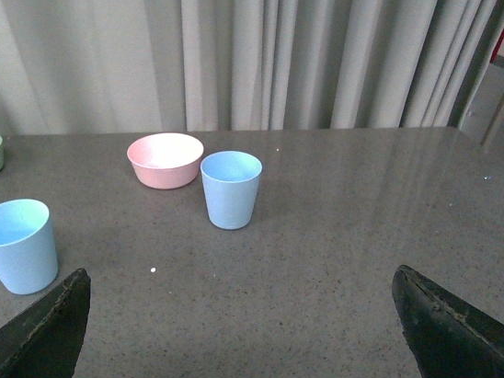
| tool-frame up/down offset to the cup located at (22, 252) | down: 15.8 cm |
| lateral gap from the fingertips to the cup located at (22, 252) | left: 19.3 cm |
